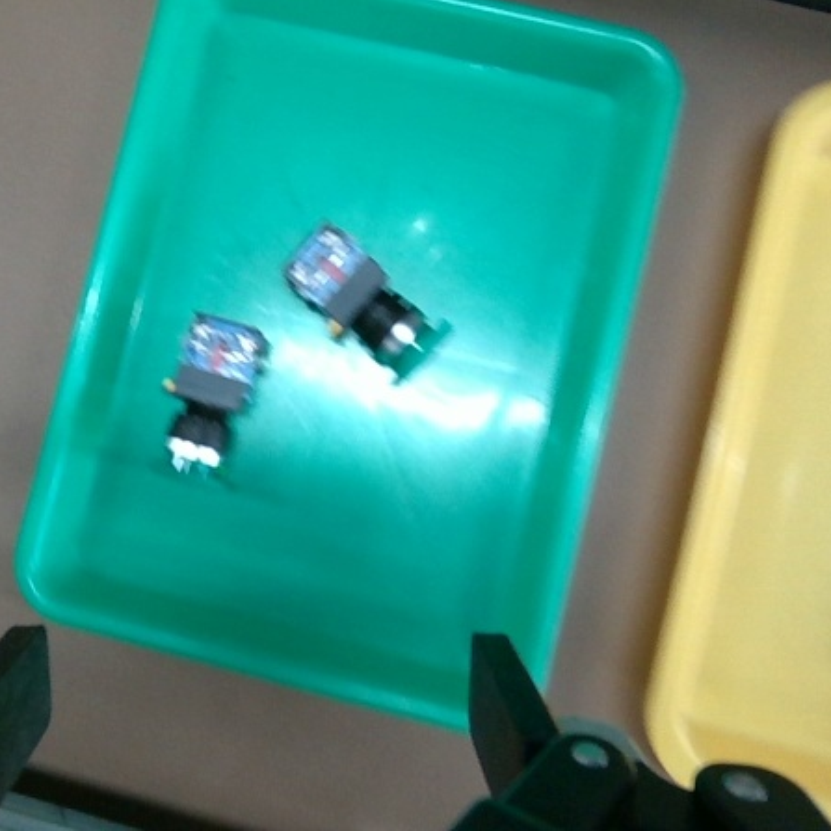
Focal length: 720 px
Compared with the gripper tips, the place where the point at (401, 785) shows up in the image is lower.
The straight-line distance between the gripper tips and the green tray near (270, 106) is 29 cm.
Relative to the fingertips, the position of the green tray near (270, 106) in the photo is higher.
